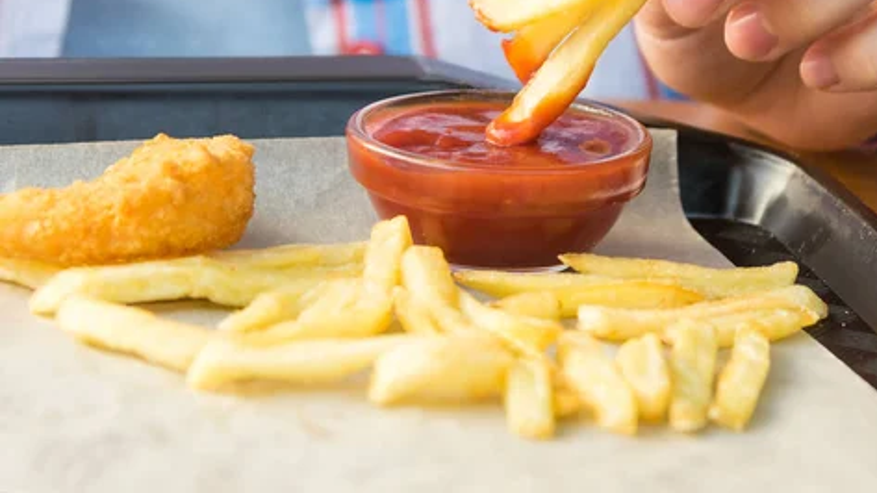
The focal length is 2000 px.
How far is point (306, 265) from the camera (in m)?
0.45
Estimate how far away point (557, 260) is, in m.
0.48
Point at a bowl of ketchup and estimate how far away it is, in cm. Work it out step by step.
Location: (495, 180)
Endpoints: (351, 158), (640, 191)
Size in pixels = sqrt((640 - 351)^2 + (191 - 158)^2) = 291 px
Actual size ≈ 6.8 cm
Distance = focal length * actual size / size in pixels = 2000 * 6.8 / 291 = 46.7 cm
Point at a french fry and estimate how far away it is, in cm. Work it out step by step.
Location: (177, 282)
Endpoints: (32, 297), (358, 271)
Size in pixels = sqrt((358 - 32)^2 + (297 - 271)^2) = 327 px
Actual size ≈ 7.0 cm
Distance = focal length * actual size / size in pixels = 2000 * 7.0 / 327 = 42.8 cm
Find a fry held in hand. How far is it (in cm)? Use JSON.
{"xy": [571, 26], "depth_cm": 46.1}
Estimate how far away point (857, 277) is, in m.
0.47
